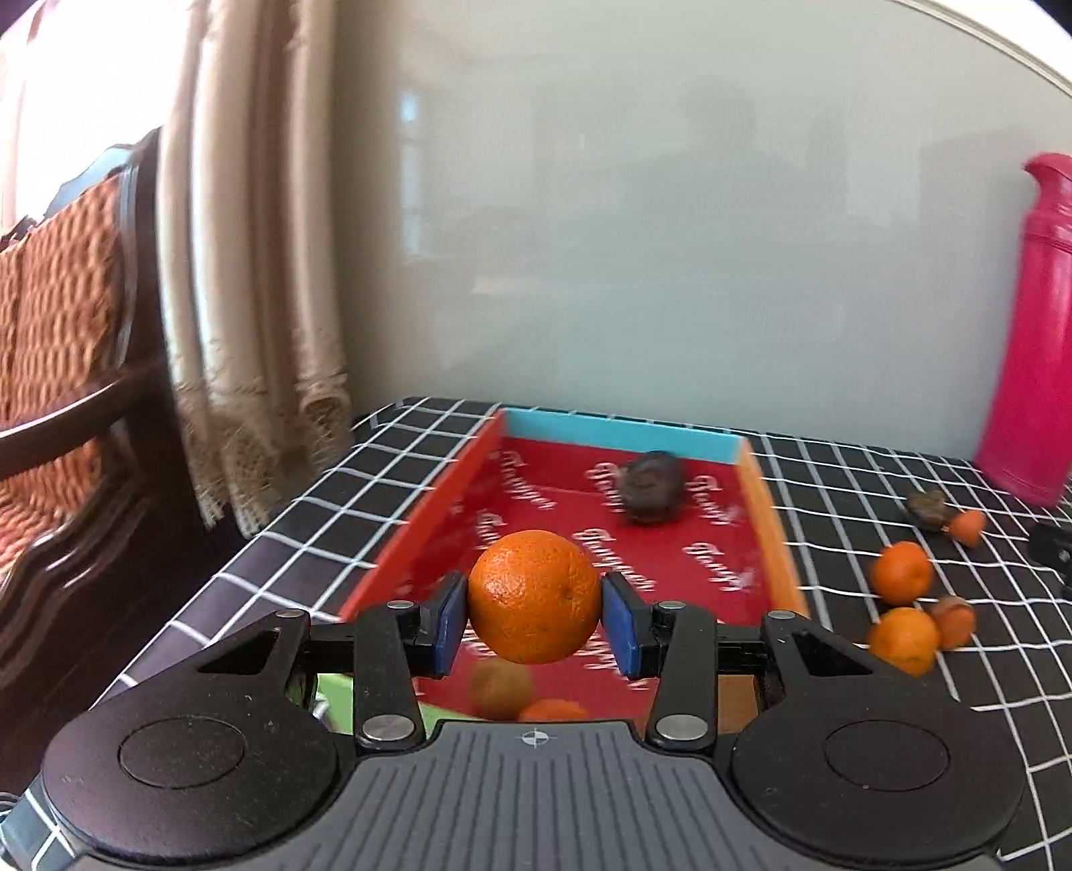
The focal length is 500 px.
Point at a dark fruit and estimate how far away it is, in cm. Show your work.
Position in the image: (653, 482)
Opposite edges: (651, 451), (651, 524)
Size in pixels = 524 − 451 = 73 px
Actual size ≈ 4.7 cm
Depth = focal length × actual size / size in pixels = 500 × 4.7 / 73 = 32.2 cm
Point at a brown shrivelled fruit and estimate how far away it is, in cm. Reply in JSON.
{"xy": [955, 618], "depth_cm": 19.8}
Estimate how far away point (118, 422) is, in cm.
45.8
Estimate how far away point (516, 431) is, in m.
0.35
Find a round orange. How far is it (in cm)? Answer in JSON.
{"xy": [902, 573], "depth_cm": 23.4}
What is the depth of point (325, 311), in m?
0.50
